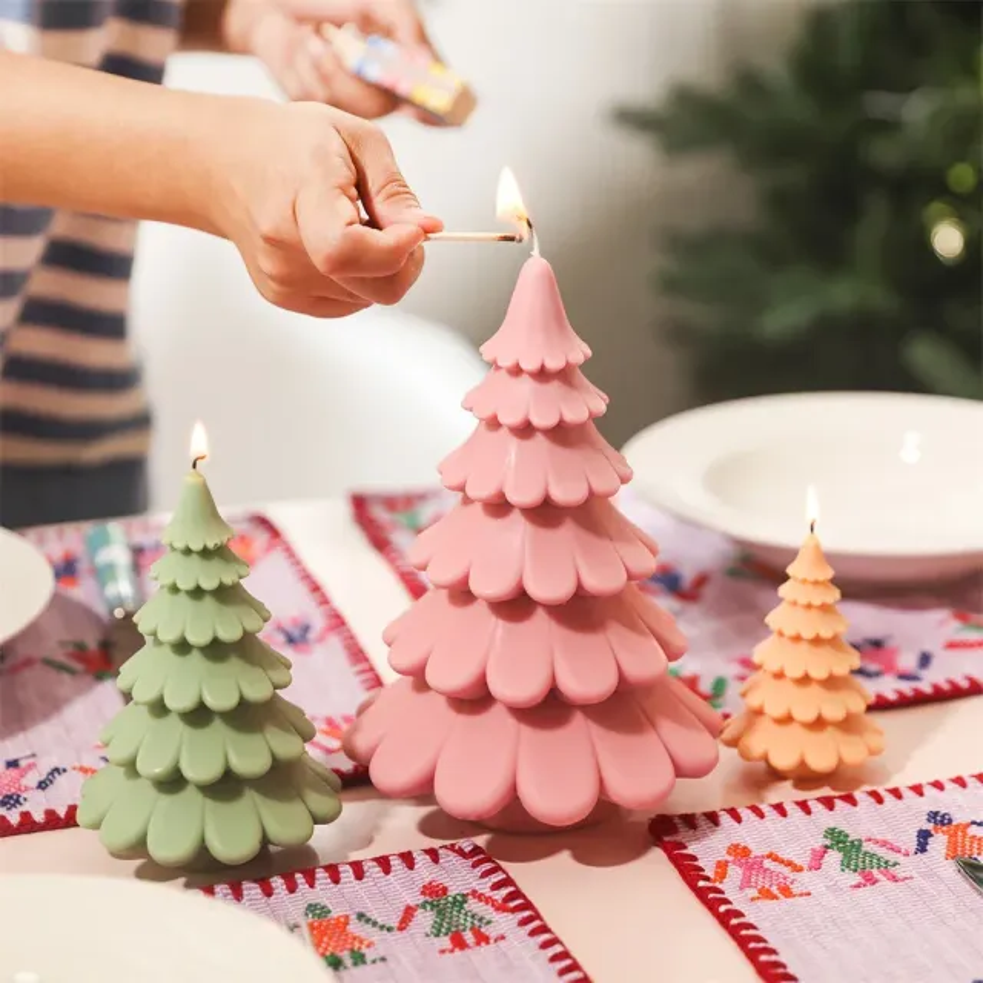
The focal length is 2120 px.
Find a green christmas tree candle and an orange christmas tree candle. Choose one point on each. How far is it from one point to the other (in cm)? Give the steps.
Green christmas tree candle: at (205, 716), depth ≈ 83.2 cm
Orange christmas tree candle: at (807, 681), depth ≈ 90.2 cm
Gap in the image plane ≈ 24.7 cm
Depth gap = 90.2 − 83.2 = 7.0 cm
Straight-line distance = √(gap in the image plane² + depth gap²) = √(24.7² + 7.0²) = 25.7 cm
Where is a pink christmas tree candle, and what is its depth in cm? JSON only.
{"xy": [535, 612], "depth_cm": 85.0}
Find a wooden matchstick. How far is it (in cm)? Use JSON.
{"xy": [475, 237], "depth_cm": 83.5}
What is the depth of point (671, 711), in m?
0.869
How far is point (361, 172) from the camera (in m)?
0.865
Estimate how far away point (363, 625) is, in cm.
107.4
